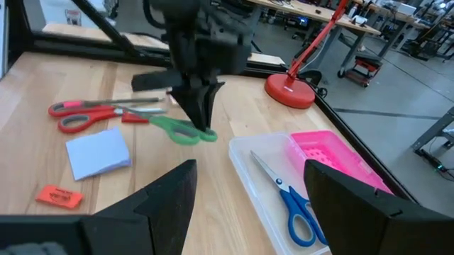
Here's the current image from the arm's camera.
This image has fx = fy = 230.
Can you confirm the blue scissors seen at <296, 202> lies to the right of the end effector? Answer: yes
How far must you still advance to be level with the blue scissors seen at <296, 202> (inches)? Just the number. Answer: 8.0
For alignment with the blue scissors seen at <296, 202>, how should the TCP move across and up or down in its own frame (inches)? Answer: 3.9 to the right and 7.2 down
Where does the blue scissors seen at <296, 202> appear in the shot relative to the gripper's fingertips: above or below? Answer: below
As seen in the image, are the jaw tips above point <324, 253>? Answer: yes
